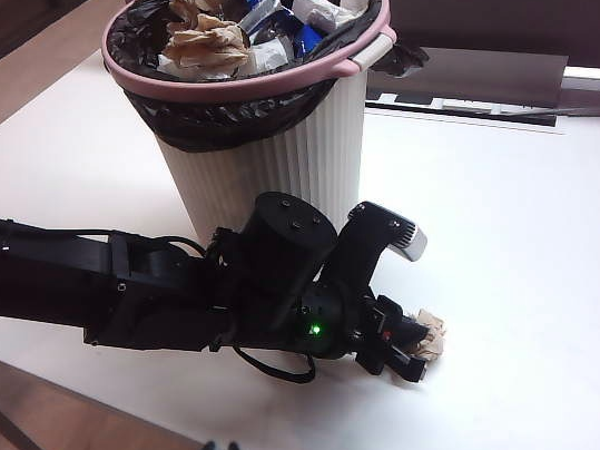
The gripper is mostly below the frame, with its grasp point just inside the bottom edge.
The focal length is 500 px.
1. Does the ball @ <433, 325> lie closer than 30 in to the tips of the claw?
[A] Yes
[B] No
A
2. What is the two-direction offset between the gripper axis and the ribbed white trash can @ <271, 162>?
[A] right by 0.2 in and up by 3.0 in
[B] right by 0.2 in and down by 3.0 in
B
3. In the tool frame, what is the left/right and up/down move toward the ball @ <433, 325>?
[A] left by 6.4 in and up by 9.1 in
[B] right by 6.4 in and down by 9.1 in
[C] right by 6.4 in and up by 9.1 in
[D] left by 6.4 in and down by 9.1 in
B
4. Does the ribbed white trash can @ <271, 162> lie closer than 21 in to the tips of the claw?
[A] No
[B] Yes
B
